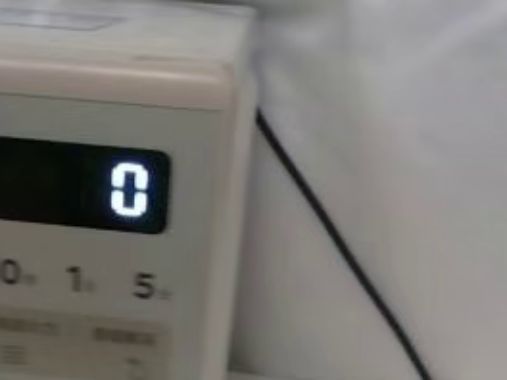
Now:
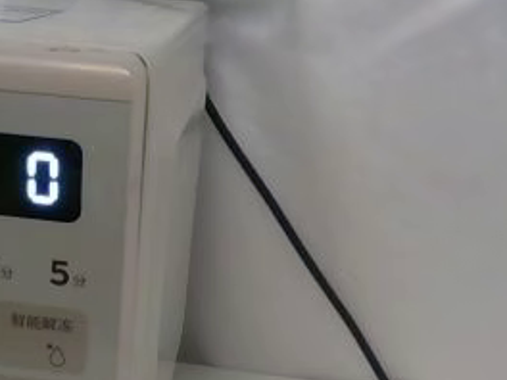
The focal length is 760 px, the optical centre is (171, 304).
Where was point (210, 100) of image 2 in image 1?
[259, 107]
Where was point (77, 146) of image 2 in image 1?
[166, 157]
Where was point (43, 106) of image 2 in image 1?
[132, 116]
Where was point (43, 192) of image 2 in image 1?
[129, 204]
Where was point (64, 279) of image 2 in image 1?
[148, 292]
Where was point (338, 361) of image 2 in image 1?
[384, 368]
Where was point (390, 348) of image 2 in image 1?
[438, 355]
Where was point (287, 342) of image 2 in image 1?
[332, 350]
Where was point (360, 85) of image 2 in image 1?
[410, 89]
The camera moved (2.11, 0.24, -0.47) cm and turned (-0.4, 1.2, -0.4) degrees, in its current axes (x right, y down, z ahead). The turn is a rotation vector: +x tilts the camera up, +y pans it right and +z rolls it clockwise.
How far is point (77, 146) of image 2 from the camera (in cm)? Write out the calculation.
In image 1: (166, 157)
Lens distortion: small
With the camera's turn undone = (166, 157) rotated by (0.4, -1.2, 0.4) degrees = (151, 151)
Shift in x = 151 - 77 = 74 px
Pixels from centre = 151 - 171 = -20 px
Depth = (focal length * move right - pixels from centre * move ahead) / shift = (760 * 2.11 - (-20) * (-0.47)) / 74 = (1603.6 - 9.4) / 74 = 1594.2 / 74 = 21.5 cm
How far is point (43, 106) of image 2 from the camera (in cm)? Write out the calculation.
In image 1: (132, 116)
Lens distortion: small
With the camera's turn undone = (132, 116) rotated by (0.4, -1.2, 0.4) degrees = (117, 110)
Shift in x = 117 - 43 = 74 px
Pixels from centre = 117 - 171 = -54 px
Depth = (focal length * move right - pixels from centre * move ahead) / shift = (760 * 2.11 - (-54) * (-0.47)) / 74 = (1603.6 - 25.38) / 74 = 1578.22 / 74 = 21.3 cm
